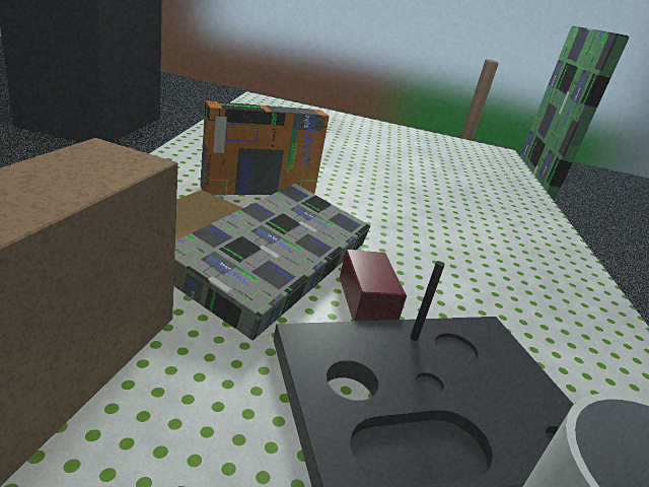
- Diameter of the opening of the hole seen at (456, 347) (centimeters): 3.0 centimeters
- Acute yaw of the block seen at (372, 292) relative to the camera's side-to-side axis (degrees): 81°
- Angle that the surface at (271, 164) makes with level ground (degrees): 90°
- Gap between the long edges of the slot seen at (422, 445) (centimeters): 4.2 centimeters
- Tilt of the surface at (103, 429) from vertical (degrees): 90°
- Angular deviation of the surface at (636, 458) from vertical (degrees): 0°
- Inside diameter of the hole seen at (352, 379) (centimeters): 3.1 centimeters
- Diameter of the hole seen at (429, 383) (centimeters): 1.7 centimeters
